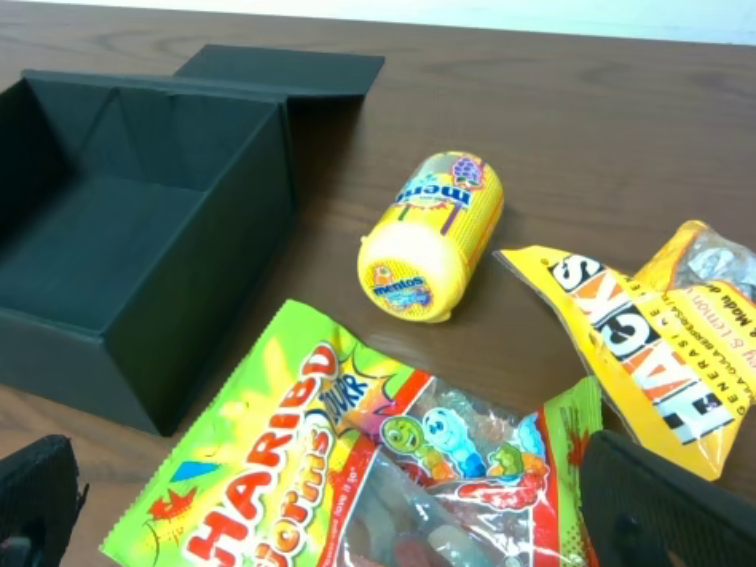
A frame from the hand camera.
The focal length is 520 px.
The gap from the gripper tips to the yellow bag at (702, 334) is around 182 millimeters.
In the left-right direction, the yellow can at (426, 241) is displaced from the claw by 50 millimeters right.
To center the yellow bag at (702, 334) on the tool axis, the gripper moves 148 millimeters right and 29 millimeters down.
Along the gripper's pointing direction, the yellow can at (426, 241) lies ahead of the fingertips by 165 millimeters.
